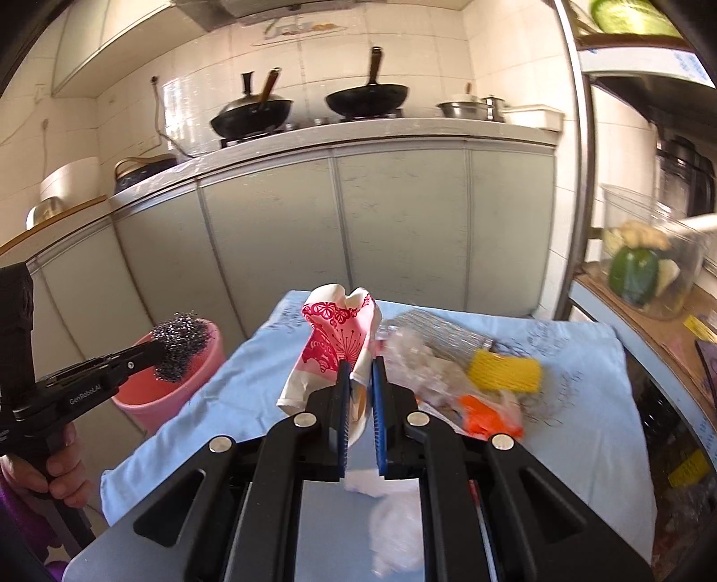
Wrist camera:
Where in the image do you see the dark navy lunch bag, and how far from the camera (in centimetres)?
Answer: Not in this picture.
Where in the image can you see the orange scrap?
Answer: (489, 419)
Given 5 cm, is the surface at (330, 471) nearer the camera than that? Answer yes or no.
Answer: No.
Now determine: the surface at (264, 174) or the surface at (393, 484), which is farther from the camera?
Answer: surface at (264, 174)
Locate a pink-and-white patterned paper bag with one point.
Answer: (336, 336)
